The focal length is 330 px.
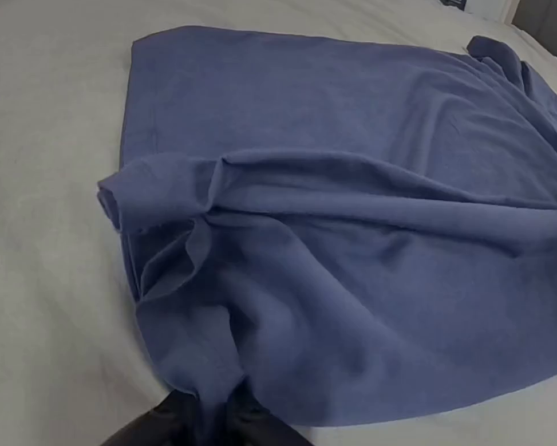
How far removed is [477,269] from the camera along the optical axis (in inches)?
6.25

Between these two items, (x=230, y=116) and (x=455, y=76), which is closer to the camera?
(x=230, y=116)

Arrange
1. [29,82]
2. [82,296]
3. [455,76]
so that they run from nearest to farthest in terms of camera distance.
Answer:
[82,296] → [29,82] → [455,76]

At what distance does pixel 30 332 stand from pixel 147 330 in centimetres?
5.2

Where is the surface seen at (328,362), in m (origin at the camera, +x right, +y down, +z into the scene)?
(0.021, 0.053, 0.117)

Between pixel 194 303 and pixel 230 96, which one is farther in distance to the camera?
pixel 230 96

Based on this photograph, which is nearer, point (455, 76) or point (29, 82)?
point (29, 82)

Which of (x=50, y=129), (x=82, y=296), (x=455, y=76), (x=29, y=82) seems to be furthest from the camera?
(x=455, y=76)

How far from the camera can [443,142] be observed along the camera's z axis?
229 millimetres

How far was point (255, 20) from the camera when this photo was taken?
0.33 metres

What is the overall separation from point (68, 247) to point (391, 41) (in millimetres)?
411

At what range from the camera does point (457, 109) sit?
0.27 meters

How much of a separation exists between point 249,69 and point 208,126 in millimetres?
75

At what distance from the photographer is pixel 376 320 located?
12.9cm

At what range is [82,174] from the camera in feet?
0.51

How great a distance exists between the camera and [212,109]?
19.9cm

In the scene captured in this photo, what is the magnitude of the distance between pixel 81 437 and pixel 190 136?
0.536ft

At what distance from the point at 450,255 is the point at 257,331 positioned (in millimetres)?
111

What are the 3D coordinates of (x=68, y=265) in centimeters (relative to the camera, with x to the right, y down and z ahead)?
(-9.2, 1.8, 12.3)

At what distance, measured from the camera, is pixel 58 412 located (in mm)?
86

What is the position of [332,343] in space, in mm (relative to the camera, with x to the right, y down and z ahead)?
(22, 46, 120)

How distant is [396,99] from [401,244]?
14.8 centimetres

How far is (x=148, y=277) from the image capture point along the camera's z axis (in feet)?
0.40
